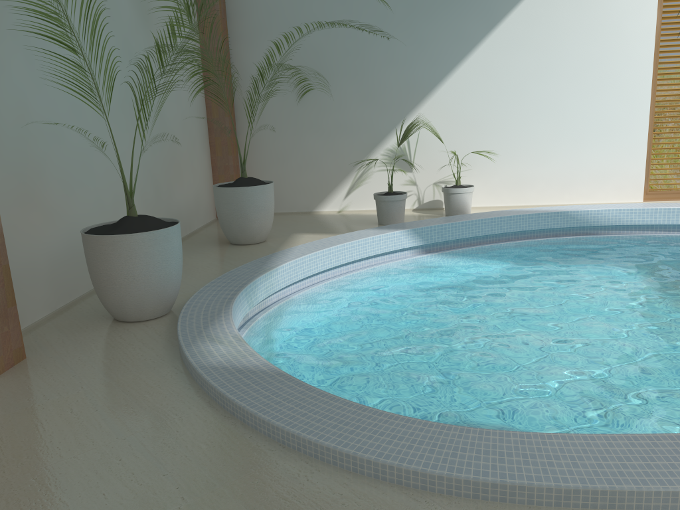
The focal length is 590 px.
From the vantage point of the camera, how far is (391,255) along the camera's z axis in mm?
6495

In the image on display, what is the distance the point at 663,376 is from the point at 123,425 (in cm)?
300

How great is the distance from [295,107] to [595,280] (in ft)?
14.7

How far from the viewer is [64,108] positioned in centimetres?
452

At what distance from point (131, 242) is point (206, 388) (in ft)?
4.40

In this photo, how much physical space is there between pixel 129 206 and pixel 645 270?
4686mm

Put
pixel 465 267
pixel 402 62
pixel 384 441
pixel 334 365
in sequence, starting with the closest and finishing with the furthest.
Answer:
pixel 384 441, pixel 334 365, pixel 465 267, pixel 402 62

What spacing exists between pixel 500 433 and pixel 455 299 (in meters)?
2.77

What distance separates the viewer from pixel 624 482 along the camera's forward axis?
200 cm

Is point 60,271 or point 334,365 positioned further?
point 60,271

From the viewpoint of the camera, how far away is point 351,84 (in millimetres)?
7801

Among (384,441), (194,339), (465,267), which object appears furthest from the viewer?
(465,267)

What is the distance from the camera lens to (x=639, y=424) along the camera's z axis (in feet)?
9.79

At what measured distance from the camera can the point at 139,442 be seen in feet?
8.34

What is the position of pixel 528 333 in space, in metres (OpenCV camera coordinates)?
(1.35, 0.57, 4.23)

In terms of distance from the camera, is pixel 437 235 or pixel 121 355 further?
pixel 437 235

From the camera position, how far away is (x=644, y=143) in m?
7.60

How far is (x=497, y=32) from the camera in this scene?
7469mm

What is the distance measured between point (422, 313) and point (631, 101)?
4751mm

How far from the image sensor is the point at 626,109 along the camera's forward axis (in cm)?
752

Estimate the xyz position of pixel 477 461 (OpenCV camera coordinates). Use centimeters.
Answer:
(50, 76, 215)

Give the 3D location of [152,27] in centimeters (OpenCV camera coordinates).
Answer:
(-195, -237, 614)

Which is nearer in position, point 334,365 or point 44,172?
point 334,365
